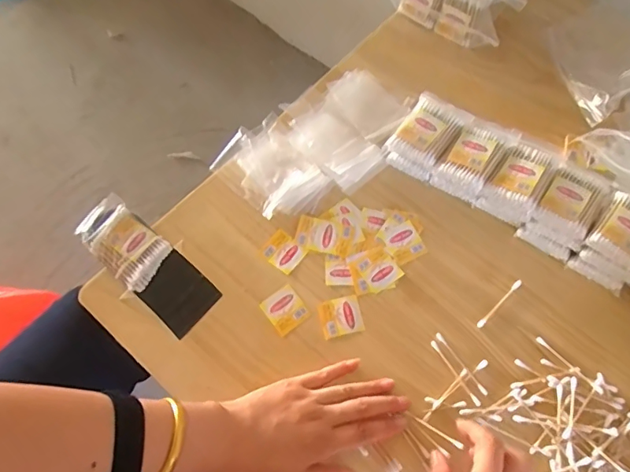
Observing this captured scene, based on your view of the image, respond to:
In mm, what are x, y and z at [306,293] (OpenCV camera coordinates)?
(-9, 62, 526)

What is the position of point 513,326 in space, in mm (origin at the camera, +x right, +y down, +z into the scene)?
(203, 93, 504)

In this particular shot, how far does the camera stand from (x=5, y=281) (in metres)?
1.054

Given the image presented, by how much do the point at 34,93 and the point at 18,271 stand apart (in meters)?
0.466

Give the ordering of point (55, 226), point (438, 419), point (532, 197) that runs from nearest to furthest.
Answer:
point (438, 419), point (532, 197), point (55, 226)

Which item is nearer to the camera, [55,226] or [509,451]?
[509,451]

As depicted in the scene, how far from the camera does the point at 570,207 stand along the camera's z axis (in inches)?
20.10

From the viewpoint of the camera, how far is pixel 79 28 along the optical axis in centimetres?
135.1

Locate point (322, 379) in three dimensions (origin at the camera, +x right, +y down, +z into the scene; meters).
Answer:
(0.007, 0.135, 0.463)

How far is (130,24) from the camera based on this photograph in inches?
53.10

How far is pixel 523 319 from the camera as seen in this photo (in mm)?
510

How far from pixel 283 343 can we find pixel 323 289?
0.071m

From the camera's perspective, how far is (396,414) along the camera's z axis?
460 mm

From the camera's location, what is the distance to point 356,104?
2.045 feet

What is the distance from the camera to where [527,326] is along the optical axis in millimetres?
507

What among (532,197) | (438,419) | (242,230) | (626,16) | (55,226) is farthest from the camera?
(55,226)

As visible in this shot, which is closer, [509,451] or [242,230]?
[509,451]

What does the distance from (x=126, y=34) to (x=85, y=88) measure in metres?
0.196

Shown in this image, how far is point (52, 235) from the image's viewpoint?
109.6cm

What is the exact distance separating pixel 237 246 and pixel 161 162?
2.291 ft

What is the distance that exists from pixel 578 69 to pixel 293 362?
51.8 cm

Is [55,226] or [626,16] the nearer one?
[626,16]

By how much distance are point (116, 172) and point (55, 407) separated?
0.919 m
